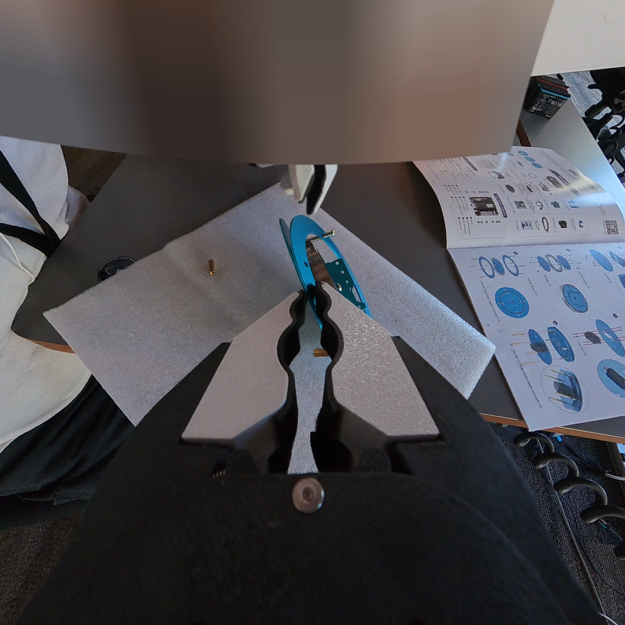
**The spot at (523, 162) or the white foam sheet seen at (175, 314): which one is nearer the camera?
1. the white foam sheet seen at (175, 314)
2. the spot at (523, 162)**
1

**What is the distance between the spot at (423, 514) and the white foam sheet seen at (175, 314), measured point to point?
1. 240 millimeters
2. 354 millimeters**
1

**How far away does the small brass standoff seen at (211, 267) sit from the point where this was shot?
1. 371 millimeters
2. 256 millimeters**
2

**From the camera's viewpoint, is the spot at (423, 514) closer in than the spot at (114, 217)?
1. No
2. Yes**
2

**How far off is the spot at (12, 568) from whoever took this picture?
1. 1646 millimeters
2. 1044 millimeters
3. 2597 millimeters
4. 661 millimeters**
4

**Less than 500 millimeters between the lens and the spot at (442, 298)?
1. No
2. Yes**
2

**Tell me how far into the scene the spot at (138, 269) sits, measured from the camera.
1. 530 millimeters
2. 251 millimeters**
2

